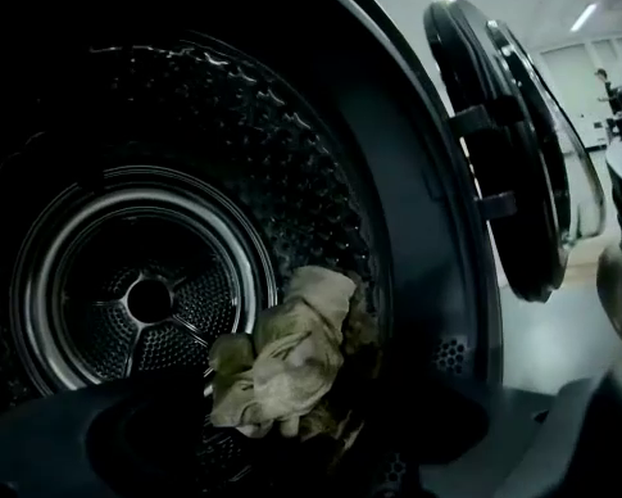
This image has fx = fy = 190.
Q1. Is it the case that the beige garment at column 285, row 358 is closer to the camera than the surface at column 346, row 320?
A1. Yes.

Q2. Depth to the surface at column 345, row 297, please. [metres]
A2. Somewhere near 0.27m.

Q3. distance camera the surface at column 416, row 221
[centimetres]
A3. Estimated at 15cm.

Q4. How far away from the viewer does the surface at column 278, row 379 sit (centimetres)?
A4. Roughly 20cm.

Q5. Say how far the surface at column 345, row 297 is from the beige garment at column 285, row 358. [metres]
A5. It comes to 0.12m.

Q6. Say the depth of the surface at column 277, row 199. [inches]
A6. Roughly 15in.

